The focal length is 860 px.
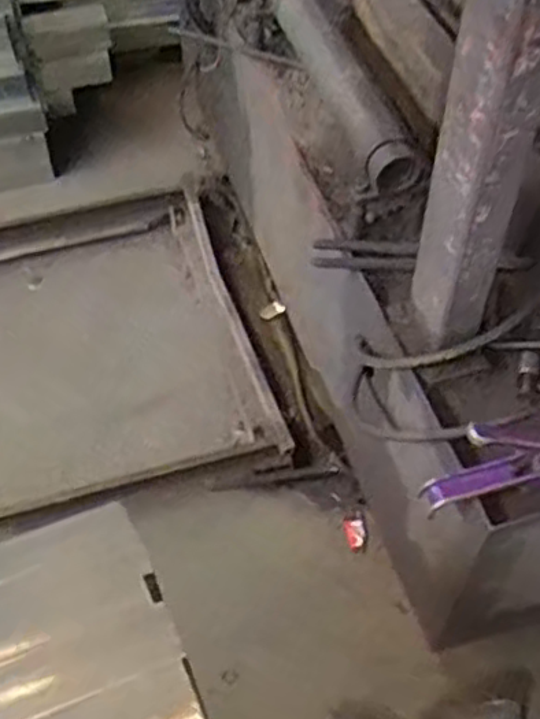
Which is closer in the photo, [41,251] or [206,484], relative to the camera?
[206,484]

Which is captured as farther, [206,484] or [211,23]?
[211,23]

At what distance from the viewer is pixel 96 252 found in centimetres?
205.6

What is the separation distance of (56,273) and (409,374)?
1.101m

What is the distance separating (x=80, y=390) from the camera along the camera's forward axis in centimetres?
191.5

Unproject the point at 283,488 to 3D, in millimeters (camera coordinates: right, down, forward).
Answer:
(24, 238, 1591)

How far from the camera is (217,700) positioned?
137.9 centimetres

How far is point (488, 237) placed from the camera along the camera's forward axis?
1.012 metres

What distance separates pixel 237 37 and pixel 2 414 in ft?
3.039

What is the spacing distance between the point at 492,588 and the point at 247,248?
1.107 meters

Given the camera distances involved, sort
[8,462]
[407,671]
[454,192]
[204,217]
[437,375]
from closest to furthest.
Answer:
[454,192], [437,375], [407,671], [8,462], [204,217]

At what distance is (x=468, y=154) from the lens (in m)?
0.951

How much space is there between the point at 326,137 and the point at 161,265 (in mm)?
633

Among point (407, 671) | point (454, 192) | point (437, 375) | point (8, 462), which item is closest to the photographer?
point (454, 192)

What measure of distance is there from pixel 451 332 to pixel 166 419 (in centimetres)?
73.5

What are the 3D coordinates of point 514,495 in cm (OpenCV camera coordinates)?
(29.7, 16.5, 105.4)

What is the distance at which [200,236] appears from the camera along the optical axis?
1964mm

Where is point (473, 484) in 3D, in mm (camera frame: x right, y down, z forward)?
(249, 152, 1058)

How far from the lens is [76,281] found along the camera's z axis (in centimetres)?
200.1

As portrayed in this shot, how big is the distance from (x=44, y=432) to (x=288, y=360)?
1.741 feet

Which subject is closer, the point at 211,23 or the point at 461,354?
the point at 461,354

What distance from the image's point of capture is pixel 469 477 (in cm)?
106.4

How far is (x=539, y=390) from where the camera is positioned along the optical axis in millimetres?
1157
